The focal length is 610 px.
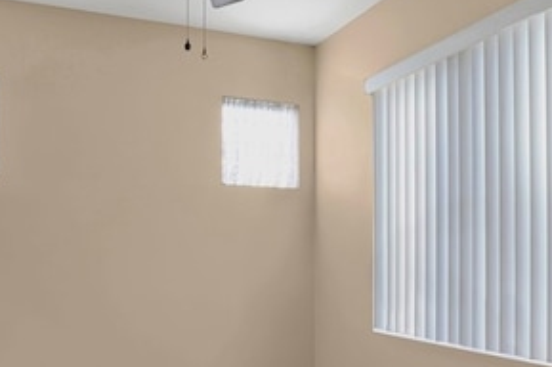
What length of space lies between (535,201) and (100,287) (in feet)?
8.25

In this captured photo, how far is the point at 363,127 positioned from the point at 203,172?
1.09m

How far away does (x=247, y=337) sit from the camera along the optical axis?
4121 millimetres

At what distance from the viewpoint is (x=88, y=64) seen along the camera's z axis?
3878 millimetres

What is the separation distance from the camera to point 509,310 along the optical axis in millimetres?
2827

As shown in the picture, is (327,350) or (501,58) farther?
(327,350)

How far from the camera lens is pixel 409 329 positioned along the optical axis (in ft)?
11.4

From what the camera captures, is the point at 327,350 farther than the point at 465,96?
Yes

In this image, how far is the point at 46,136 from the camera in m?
3.71

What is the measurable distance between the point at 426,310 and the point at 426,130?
0.98 m

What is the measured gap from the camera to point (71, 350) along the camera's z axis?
3.61m

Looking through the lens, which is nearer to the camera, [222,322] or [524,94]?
[524,94]

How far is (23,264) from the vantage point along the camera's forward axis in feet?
11.7

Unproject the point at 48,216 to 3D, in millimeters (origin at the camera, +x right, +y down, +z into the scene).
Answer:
(-1389, 209, 3648)

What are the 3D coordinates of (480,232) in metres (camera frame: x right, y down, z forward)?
(0.99, 0.25, 3.05)

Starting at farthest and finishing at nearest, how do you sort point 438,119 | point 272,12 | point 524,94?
1. point 272,12
2. point 438,119
3. point 524,94

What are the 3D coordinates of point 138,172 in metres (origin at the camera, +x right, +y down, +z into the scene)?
(-0.89, -0.06, 3.93)

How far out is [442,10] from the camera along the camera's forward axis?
335 cm

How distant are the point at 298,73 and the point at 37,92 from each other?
182 cm

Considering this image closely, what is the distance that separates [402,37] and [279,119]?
1146 mm

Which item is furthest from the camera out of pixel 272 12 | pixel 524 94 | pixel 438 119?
pixel 272 12

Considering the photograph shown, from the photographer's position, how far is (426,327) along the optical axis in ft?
11.0

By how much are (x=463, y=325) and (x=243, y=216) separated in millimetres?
1694
